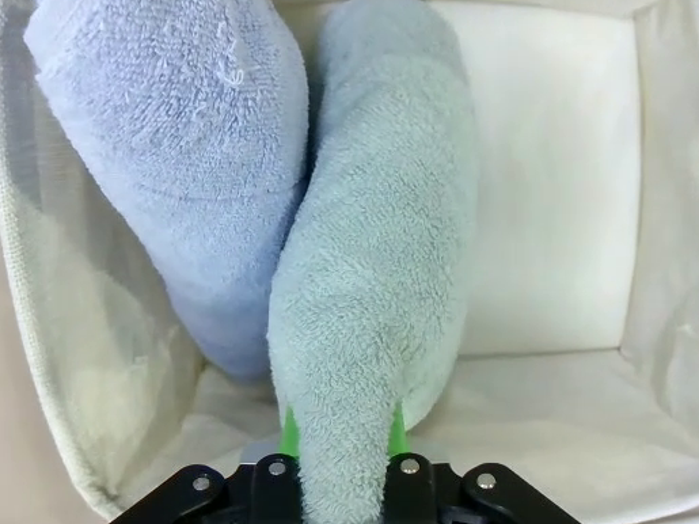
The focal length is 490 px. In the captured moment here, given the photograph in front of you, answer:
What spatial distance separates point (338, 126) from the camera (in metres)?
0.168

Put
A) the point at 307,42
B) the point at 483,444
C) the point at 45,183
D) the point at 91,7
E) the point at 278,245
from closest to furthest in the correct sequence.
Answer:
the point at 91,7 < the point at 45,183 < the point at 278,245 < the point at 483,444 < the point at 307,42

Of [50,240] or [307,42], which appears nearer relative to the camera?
[50,240]

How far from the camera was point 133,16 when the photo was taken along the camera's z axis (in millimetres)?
85

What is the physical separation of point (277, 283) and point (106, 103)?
0.072m

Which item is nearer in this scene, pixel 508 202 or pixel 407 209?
pixel 407 209

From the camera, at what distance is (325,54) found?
8.22 inches

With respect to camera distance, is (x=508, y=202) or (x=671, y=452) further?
(x=508, y=202)

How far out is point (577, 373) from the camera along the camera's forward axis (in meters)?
0.253

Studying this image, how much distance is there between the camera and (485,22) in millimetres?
229

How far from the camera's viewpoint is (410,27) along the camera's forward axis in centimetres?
19.5

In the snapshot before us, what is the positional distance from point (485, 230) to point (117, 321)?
189mm

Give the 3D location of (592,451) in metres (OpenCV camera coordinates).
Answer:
(0.109, 0.083, 0.190)

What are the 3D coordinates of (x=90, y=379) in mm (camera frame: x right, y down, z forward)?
(-97, 44, 164)

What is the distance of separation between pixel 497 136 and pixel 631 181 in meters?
0.085

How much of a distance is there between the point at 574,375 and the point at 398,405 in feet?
0.574

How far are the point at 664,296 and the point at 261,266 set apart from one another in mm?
203

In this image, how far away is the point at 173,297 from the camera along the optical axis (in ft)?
0.671

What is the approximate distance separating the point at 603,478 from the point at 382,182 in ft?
0.494

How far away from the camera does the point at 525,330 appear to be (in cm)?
27.5

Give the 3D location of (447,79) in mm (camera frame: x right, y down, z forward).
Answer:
(39, -73, 186)

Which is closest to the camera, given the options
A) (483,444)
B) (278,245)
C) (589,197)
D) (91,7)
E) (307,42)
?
(91,7)

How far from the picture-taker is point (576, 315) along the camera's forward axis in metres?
0.271
